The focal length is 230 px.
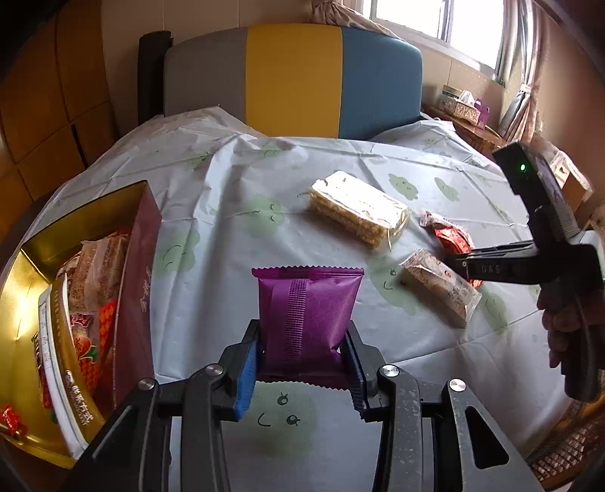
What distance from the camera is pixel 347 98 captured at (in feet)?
2.438

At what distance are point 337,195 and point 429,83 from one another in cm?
136.1

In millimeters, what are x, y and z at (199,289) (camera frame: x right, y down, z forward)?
(-87, 22, 185)

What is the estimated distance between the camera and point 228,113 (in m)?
0.699

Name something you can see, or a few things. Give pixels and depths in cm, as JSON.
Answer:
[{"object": "purple packet", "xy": [308, 314], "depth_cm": 9.9}, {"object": "gift box", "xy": [136, 273], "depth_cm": 14.5}, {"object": "tablecloth", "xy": [235, 212], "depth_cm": 24.7}]

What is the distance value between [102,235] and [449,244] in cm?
42.9

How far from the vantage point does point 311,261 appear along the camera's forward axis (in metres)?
0.207

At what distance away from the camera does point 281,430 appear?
0.383 ft

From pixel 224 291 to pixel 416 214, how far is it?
0.247m

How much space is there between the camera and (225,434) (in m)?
0.112

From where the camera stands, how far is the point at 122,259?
16.2cm

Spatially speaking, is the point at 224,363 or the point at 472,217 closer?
the point at 224,363

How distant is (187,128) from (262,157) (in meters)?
0.280

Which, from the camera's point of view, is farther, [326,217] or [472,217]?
[472,217]

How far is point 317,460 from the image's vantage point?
105 millimetres

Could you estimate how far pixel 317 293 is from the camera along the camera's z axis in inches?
4.04

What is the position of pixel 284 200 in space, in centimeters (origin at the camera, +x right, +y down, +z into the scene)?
(-1.9, -7.4, 26.4)

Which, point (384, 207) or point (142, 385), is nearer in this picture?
point (142, 385)
